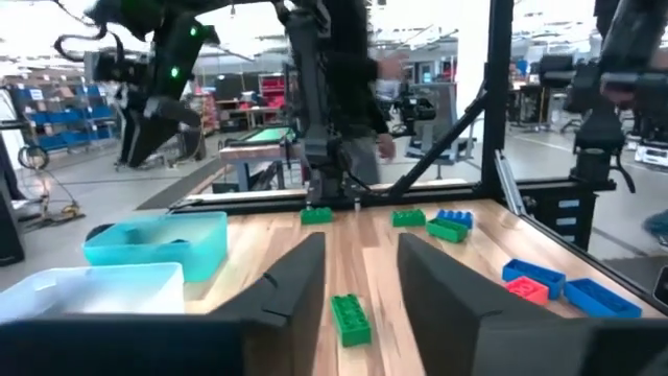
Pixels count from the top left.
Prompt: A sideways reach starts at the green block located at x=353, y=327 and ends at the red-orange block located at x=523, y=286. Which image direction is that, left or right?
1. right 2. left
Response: 1

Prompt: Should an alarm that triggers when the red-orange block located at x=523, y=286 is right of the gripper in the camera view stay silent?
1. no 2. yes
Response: 1

